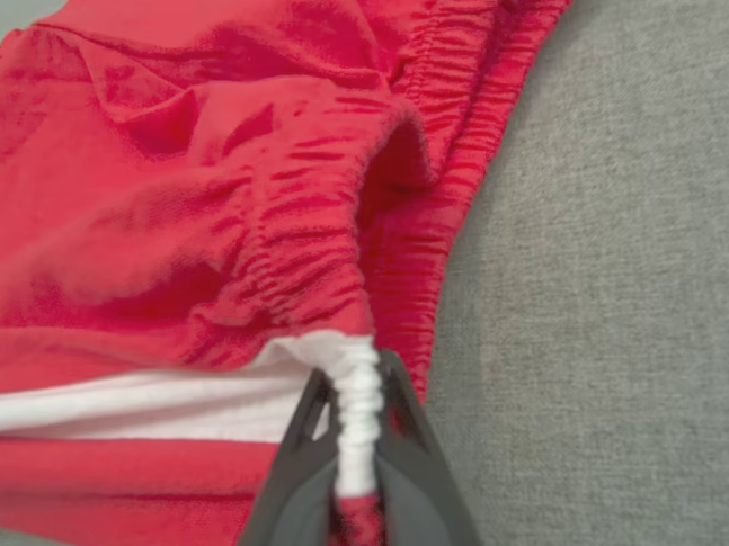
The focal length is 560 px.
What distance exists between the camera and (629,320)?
0.121 m

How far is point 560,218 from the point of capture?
137 mm

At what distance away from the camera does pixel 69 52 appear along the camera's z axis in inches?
7.57

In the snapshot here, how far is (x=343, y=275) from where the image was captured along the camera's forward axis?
0.321ft

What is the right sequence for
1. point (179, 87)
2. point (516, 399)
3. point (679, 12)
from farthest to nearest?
point (179, 87)
point (679, 12)
point (516, 399)

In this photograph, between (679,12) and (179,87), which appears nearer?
(679,12)

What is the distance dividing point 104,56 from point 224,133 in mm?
81

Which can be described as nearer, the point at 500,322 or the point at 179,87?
the point at 500,322

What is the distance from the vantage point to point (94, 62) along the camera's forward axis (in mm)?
180

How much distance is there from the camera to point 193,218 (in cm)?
11.1

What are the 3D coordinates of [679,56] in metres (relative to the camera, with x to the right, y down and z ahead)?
(0.078, -0.053, 0.145)

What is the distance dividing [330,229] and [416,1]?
0.099 metres

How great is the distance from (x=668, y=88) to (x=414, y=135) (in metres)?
0.067

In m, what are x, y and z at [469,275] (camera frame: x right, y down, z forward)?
(0.026, 0.001, 0.140)

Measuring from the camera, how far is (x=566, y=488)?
0.375 feet

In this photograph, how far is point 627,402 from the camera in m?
0.115

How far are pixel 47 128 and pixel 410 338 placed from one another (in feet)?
0.519
